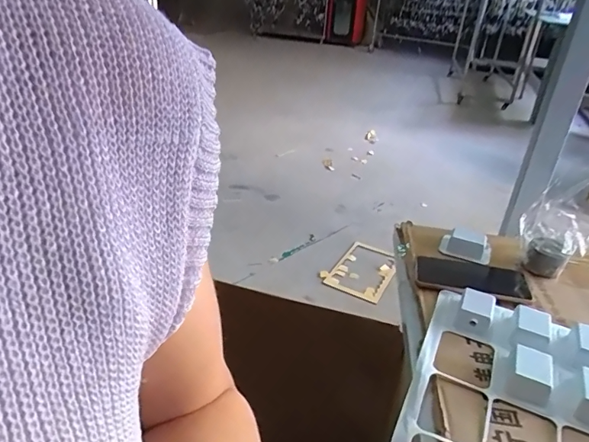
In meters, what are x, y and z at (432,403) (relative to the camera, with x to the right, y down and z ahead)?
(0.154, 0.205, 0.500)

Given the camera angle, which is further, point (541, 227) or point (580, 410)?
point (541, 227)

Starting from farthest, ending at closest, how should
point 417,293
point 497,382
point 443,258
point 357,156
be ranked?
point 357,156 > point 443,258 > point 417,293 > point 497,382

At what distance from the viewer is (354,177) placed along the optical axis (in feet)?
7.565

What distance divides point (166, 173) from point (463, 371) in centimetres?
47.0

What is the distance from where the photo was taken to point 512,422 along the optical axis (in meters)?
0.468

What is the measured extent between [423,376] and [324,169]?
77.89 inches

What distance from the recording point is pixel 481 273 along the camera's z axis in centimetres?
72.4

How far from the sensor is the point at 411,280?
683 mm

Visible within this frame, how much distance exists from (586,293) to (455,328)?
26.0 centimetres

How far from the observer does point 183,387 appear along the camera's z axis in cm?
27.8

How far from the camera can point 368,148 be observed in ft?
8.410

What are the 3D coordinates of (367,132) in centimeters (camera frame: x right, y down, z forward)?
(44.8, -54.1, 274.3)

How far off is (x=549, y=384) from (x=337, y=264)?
1.262 meters

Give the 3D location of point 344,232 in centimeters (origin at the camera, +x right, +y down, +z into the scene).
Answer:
(21.4, 4.7, 191.3)

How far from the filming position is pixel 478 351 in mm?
552

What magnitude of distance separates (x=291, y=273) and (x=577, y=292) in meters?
1.101

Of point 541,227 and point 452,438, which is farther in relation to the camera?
point 541,227

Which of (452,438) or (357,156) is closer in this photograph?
(452,438)

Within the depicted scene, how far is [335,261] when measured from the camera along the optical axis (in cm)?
172.8

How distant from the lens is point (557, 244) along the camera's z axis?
0.697 metres

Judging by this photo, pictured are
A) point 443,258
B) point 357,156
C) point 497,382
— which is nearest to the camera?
point 497,382

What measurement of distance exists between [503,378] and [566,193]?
429 mm
